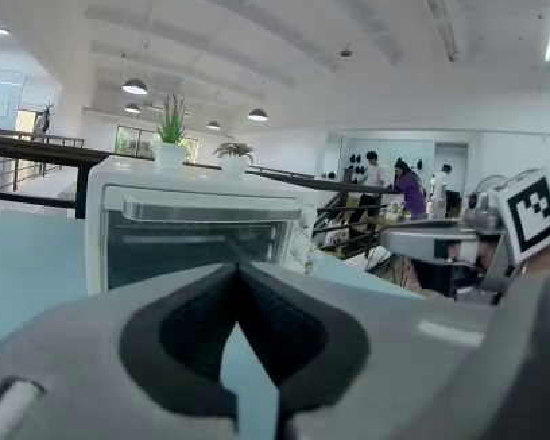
How much larger is the depth of the surface at (155, 37) than that of the surface at (134, 205), in feet? No need to be exact.
about 8 ft

Of the surface at (140, 50) and the surface at (333, 4), which sits deeper in the scene?
the surface at (140, 50)

I want to know how far the surface at (155, 37) is from the surface at (127, 30). Use feet. No need to be exact.
about 2 ft

What's the camera's distance to the surface at (306, 111), in feet? No need to be exact.
about 16 ft

How far away from the viewer does the surface at (139, 4) sit, in feet? No need to be exact.
about 5 ft

